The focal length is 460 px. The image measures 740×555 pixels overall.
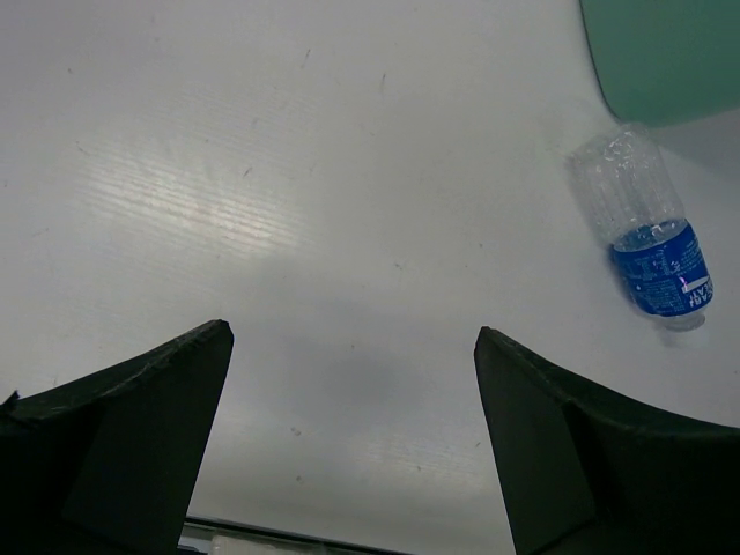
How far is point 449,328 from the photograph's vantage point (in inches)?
15.60

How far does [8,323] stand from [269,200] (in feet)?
0.677

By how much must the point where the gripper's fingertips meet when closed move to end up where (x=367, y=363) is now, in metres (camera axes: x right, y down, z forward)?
(0.004, 0.052, 0.232)

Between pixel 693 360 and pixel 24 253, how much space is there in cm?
60.1

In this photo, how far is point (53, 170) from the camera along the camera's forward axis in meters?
0.323

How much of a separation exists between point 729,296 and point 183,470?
0.546 meters

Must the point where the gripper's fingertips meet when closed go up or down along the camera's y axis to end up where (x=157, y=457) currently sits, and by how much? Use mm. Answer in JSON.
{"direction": "down", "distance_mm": 23}

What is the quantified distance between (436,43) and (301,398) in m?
0.317

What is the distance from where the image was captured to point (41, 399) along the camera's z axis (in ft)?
0.270

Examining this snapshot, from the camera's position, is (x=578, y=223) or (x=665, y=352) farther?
(x=665, y=352)

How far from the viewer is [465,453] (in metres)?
0.406

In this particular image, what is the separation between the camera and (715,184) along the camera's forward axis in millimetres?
453

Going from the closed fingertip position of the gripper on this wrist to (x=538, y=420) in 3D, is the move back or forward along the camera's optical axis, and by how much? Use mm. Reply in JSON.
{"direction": "back", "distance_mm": 55}

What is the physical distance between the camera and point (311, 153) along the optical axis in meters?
0.362

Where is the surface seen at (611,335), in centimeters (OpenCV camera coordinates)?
(23.1, 5.2, 43.3)

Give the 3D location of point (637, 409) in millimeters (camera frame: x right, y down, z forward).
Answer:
(48, 23, 80)

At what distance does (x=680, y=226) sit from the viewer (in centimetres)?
37.5

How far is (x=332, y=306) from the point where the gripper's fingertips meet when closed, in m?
0.225

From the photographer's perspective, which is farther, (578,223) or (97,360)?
(578,223)

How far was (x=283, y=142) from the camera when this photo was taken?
0.357 m

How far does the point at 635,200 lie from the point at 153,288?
38.8 centimetres

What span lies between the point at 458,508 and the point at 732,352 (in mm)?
332

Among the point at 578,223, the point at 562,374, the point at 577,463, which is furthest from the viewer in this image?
the point at 578,223

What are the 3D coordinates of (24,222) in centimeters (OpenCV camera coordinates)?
(-24.7, -4.2, 32.1)

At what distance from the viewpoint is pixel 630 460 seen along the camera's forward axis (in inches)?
2.42

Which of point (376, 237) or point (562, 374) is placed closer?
point (562, 374)

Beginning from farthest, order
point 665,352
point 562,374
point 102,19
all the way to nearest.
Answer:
point 665,352
point 102,19
point 562,374
